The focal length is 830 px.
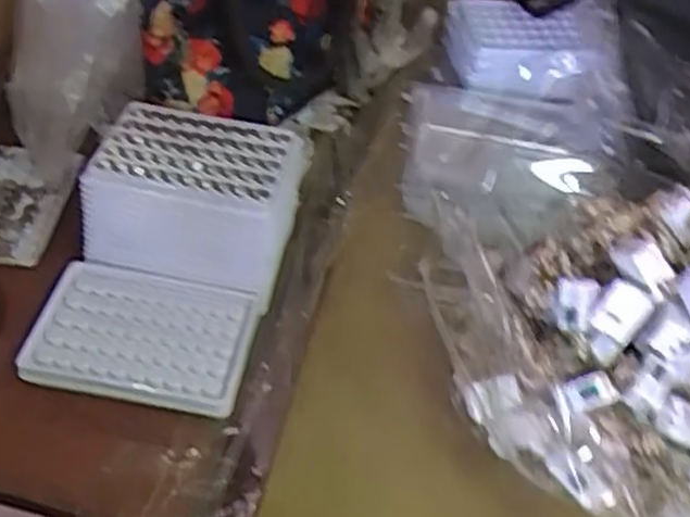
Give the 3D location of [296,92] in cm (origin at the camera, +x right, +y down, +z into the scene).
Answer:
(-4.0, -13.4, 67.1)

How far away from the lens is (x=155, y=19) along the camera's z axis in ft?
1.875

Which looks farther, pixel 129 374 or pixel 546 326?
pixel 129 374

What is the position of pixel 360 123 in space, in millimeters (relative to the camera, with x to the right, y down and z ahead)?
(13, -115, 710)

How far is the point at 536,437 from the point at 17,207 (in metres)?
0.407

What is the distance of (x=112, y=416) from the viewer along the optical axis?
0.492 m

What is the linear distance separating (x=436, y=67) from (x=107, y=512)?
471 millimetres

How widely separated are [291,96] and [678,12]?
0.965 ft

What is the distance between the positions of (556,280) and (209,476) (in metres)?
0.219

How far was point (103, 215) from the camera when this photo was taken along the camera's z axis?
0.529 m

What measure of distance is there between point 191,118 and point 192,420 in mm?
214

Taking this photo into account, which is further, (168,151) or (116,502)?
(168,151)

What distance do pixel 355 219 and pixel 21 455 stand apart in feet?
0.889

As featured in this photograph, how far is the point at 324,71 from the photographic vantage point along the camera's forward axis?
0.697m

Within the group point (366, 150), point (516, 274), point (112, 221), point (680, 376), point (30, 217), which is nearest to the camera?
point (680, 376)

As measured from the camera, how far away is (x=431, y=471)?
1.477ft

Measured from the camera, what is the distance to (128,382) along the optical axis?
19.22 inches

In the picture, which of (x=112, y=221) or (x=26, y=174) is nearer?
(x=112, y=221)

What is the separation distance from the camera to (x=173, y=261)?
1.730 ft

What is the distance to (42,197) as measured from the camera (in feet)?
2.032

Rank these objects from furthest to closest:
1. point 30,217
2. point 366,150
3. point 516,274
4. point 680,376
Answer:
point 366,150 → point 30,217 → point 516,274 → point 680,376

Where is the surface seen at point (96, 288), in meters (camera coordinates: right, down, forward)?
(-0.164, 0.020, 0.540)

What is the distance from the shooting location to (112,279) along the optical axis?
0.545 metres
